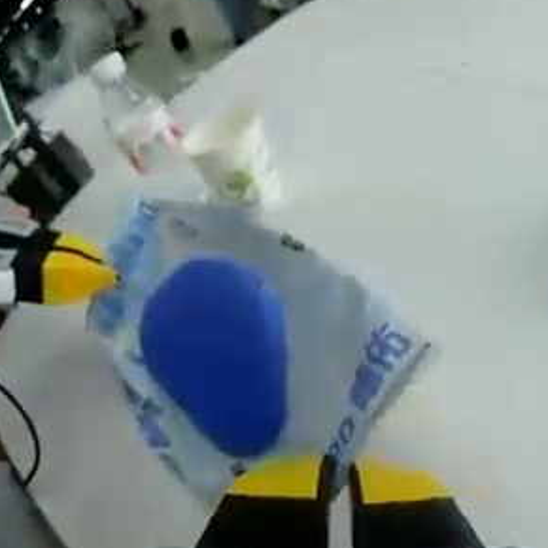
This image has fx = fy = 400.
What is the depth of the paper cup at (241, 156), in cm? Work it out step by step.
Real span ≈ 5.9 cm
Edges: (197, 169), (267, 149)
Span in the image = sqrt((267 - 197)^2 + (169 - 149)^2) = 73 px
Distance = focal length * real span / span in the image = 400 * 5.9 / 73 = 32.3 cm
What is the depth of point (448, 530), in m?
0.07
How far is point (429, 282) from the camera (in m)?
0.25
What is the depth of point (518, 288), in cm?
22.9
